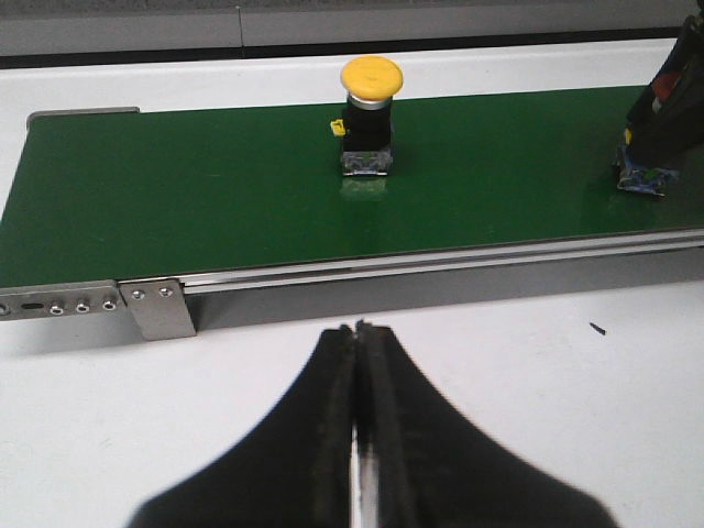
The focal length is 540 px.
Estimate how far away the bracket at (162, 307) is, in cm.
35.7
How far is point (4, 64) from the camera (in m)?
0.540
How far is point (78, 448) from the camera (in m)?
0.324
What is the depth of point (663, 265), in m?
0.436
